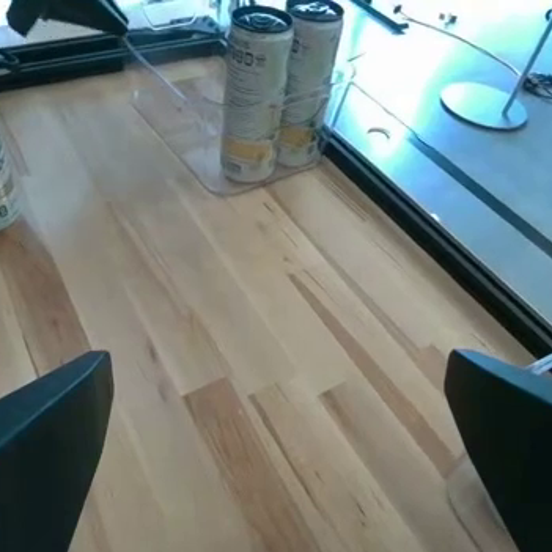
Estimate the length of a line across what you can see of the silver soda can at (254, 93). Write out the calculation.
Actual span ≈ 5.5 cm
Endpoints: (225, 90), (284, 98)
Span in the image = √((284 − 225)² + (98 − 90)²) = 60 px
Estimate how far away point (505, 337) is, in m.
0.432
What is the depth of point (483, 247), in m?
1.827
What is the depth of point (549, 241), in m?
1.879
